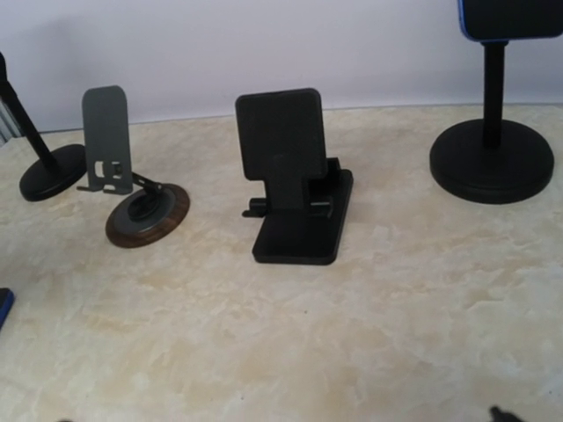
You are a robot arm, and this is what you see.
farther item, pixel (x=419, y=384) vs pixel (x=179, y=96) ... pixel (x=179, y=96)
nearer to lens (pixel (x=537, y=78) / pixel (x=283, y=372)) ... pixel (x=283, y=372)
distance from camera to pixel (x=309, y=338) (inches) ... 11.9
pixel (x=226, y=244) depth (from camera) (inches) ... 15.6
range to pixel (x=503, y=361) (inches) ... 9.9
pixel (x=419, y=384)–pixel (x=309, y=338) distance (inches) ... 3.2
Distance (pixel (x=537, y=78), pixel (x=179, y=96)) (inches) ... 18.3
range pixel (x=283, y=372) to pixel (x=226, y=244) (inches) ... 5.6
